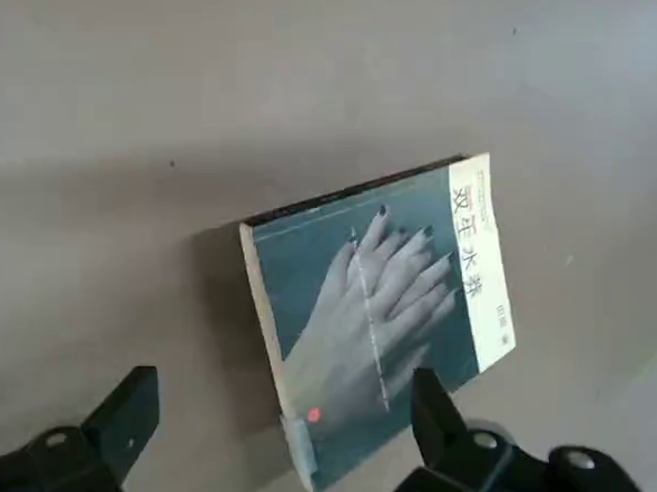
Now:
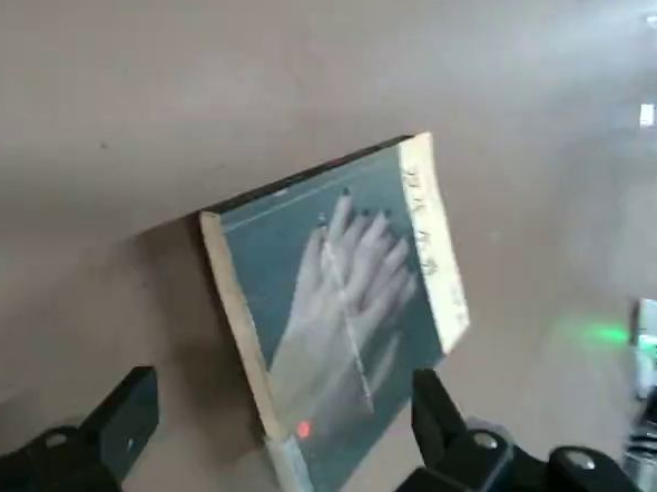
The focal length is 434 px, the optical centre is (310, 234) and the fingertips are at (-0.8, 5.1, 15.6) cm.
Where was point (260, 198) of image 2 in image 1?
[292, 214]
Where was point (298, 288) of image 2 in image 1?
[322, 294]
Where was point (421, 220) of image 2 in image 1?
[467, 240]
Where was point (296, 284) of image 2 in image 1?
[321, 290]
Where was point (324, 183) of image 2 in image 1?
[361, 201]
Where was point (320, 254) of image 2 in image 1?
[348, 265]
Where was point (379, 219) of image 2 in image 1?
[417, 237]
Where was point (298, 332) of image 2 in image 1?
[318, 331]
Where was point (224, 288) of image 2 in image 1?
[254, 288]
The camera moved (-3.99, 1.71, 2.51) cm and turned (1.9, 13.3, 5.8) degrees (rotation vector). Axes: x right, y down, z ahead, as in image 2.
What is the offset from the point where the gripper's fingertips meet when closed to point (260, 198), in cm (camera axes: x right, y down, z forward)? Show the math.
Match in image 1: (292, 214)
Lens distortion: small
With the camera's turn undone = (292, 214) rotated by (-1.9, -13.3, -5.8) degrees = (187, 235)
Shift in x = 187 − 260 = -73 px
Pixels from centre = 187 − 310 = -123 px
Depth = (focal length × move right − pixels from centre × move ahead) ÷ shift = (434 × (-3.99) − (-123) × 2.51) ÷ (-73) = (-1731.66 − (-308.73)) ÷ (-73) = -1422.93 ÷ (-73) = 19.5 cm
Right of the camera = (x − centre x) × depth ÷ focal length = (260 − 310) × 19.5 ÷ 434 = -2.2 cm
Down from the camera = (y − centre y) × depth ÷ focal length = (198 − 234) × 19.5 ÷ 434 = -1.6 cm
Offset = (right, down, depth) − fingertips = (-2.2, -1.6, 19.5) − (-0.8, 5.1, 15.6) = (-1.4, -6.7, 3.9) cm
Would the fingertips close on that exact spot? no
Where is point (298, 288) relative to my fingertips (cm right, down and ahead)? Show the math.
Match in image 1: (322, 294)
Lens distortion: small
With the camera's turn undone = (322, 294) rotated by (-1.9, -13.3, -5.8) degrees = (227, 314)
Shift in x = 227 − 298 = -71 px
Pixels from centre = 227 − 310 = -83 px
Depth = (focal length × move right − pixels from centre × move ahead) ÷ shift = (434 × (-3.99) − (-83) × 2.51) ÷ (-71) = (-1731.66 − (-208.33)) ÷ (-71) = -1523.33 ÷ (-71) = 21.5 cm
Right of the camera = (x − centre x) × depth ÷ focal length = (298 − 310) × 21.5 ÷ 434 = -0.6 cm
Down from the camera = (y − centre y) × depth ÷ focal length = (288 − 234) × 21.5 ÷ 434 = 2.7 cm
Offset = (right, down, depth) − fingertips = (-0.6, 2.7, 21.5) − (-0.8, 5.1, 15.6) = (0.2, -2.4, 5.9) cm
Would the fingertips close on that exact spot? no
